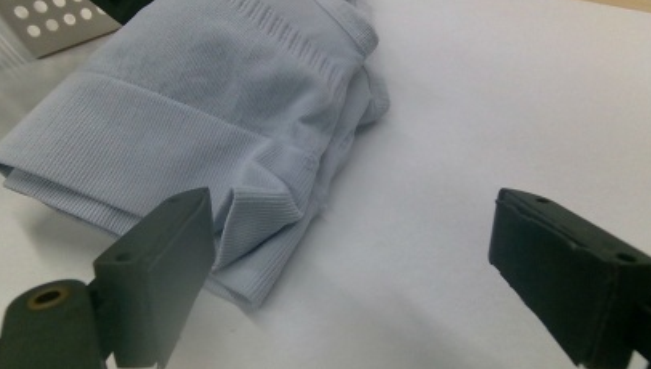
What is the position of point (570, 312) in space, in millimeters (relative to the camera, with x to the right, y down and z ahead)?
(51, 26, 72)

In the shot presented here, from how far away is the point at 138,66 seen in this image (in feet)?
0.51

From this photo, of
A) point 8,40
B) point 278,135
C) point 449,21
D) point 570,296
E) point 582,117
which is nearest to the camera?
point 570,296

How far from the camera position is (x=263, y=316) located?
13.9cm

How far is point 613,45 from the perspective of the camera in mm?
262

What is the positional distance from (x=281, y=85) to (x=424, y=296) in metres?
0.11

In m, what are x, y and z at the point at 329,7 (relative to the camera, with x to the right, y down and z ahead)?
(0.002, -0.096, 0.188)

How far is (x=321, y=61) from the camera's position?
0.18 meters

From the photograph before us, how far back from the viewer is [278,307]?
5.58 inches

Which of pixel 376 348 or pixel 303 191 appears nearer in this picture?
pixel 376 348

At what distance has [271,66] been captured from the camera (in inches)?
6.48

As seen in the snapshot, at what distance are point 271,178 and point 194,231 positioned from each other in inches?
2.51

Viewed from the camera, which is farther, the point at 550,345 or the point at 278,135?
the point at 278,135

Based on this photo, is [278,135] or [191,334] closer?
[191,334]

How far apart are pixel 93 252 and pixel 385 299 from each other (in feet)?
0.45

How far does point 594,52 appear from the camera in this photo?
25.8 centimetres

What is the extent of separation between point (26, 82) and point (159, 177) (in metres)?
0.24

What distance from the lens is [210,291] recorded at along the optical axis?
148 mm

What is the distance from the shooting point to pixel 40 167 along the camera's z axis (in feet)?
0.45

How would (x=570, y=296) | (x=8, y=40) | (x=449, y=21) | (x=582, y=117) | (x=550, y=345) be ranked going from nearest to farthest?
(x=570, y=296) → (x=550, y=345) → (x=582, y=117) → (x=449, y=21) → (x=8, y=40)

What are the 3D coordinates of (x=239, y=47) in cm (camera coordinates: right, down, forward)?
(-4.1, -6.5, 16.3)

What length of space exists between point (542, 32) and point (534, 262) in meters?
0.28
